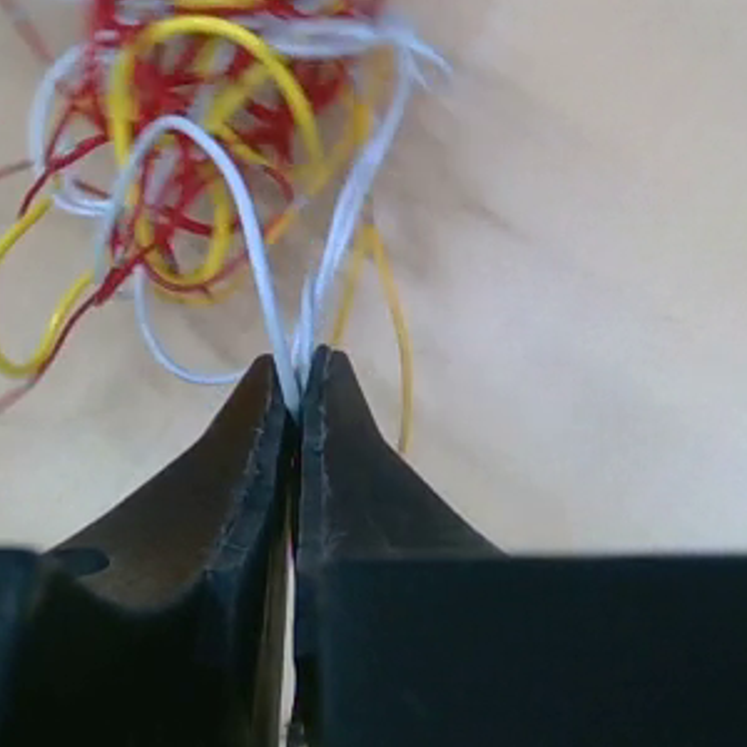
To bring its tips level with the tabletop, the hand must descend 9 cm.
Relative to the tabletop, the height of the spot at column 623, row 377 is 0 cm.
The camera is 23 cm above the tabletop.
